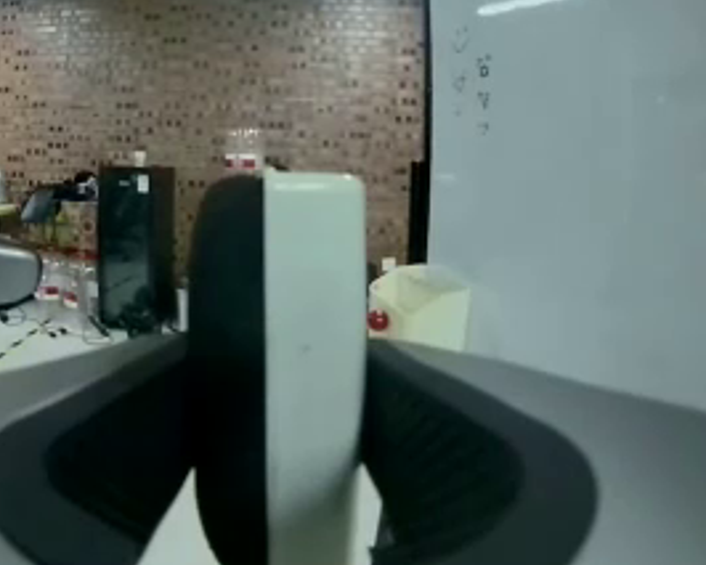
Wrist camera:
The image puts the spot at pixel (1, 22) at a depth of 2.0 m.
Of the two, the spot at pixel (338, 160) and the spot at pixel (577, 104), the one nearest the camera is the spot at pixel (577, 104).
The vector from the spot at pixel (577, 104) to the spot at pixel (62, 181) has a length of 3.2 m.
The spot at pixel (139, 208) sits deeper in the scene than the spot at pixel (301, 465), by 2.1 m.
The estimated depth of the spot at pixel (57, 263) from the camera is 2.2 m.
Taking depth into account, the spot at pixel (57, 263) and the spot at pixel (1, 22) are 2.1 m apart.
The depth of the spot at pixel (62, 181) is 2.4 m.
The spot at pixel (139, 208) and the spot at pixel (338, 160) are 1.3 m apart.
